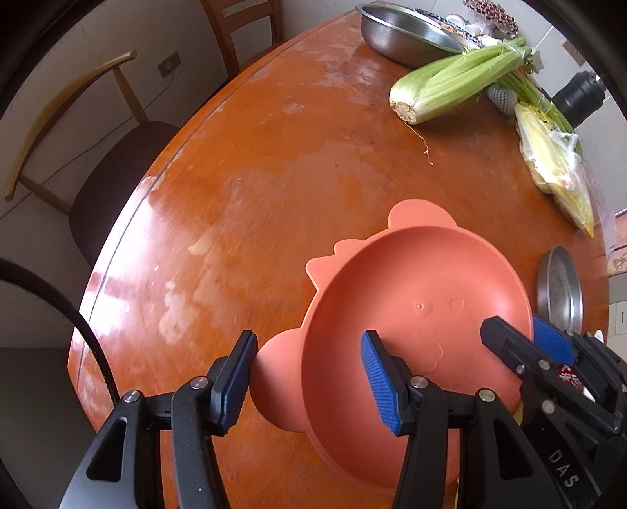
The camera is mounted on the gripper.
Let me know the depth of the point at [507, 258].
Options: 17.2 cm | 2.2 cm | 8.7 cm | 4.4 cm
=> 17.2 cm
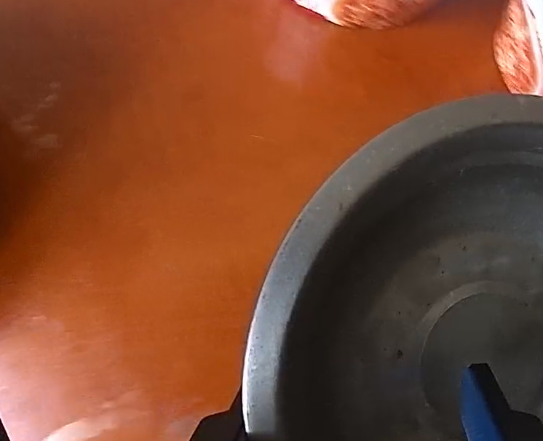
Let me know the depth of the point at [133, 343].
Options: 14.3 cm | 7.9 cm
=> 14.3 cm
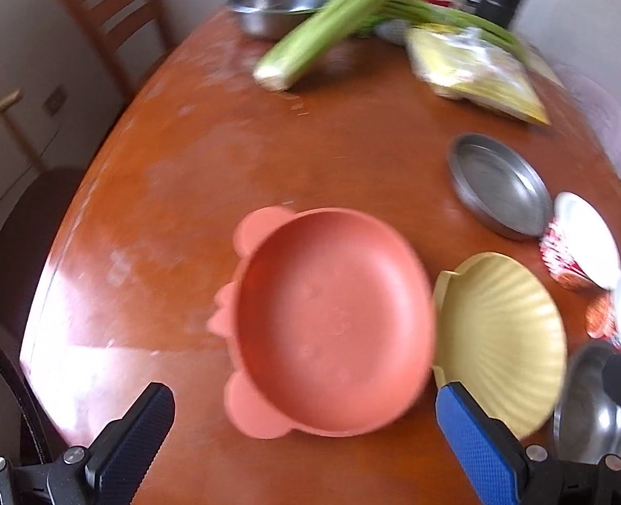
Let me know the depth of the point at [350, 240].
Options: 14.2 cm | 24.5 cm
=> 24.5 cm
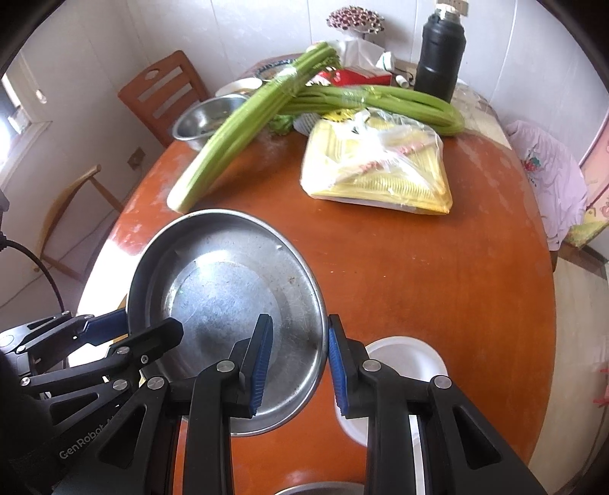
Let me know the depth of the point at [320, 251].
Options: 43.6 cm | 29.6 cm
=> 29.6 cm
